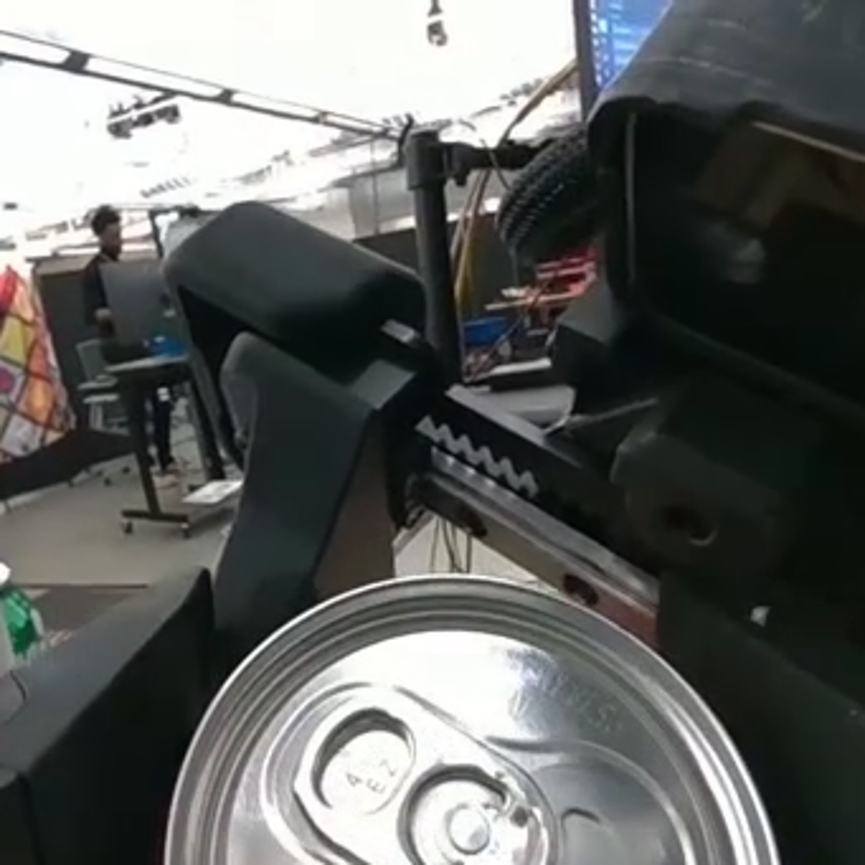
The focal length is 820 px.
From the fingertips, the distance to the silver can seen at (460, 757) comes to 3.2 cm.
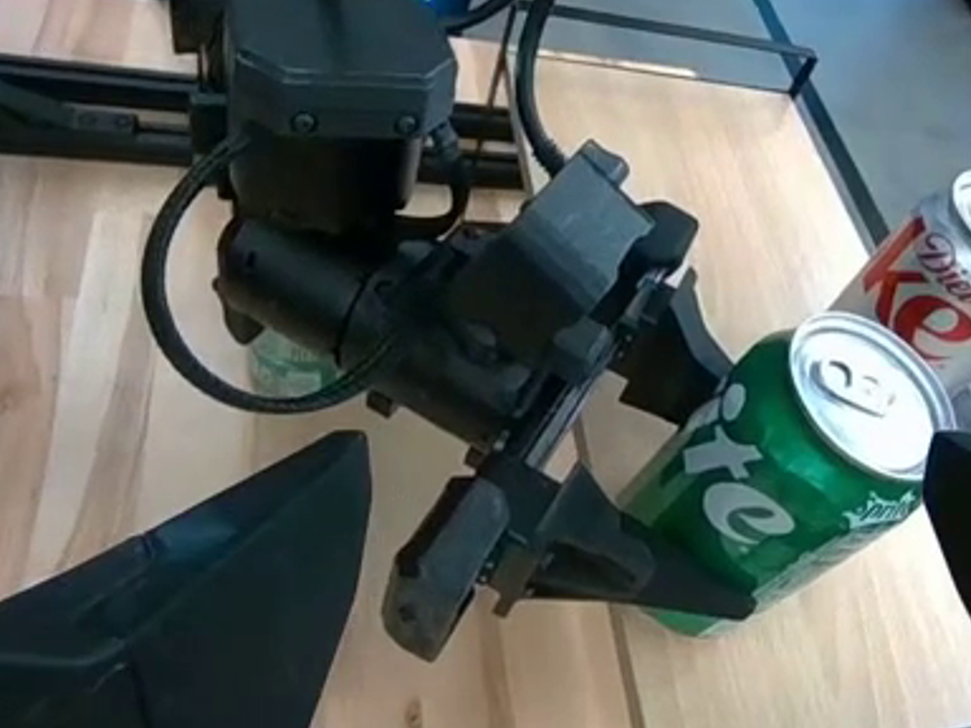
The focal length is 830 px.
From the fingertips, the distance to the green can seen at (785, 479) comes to 12.1 cm.
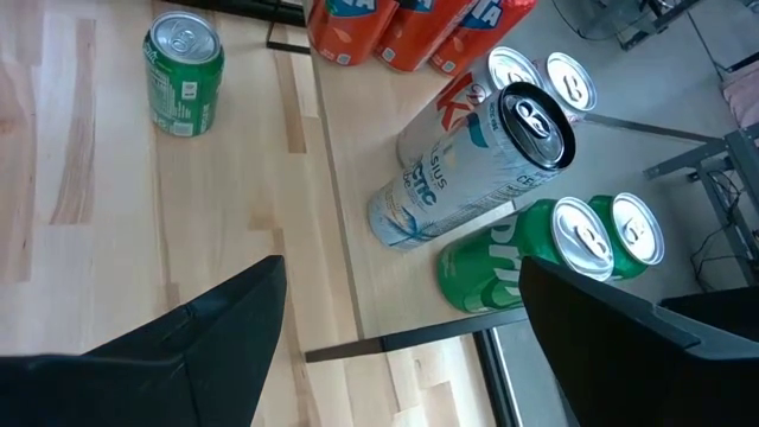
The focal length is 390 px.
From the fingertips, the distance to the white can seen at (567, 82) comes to 26.4 cm.
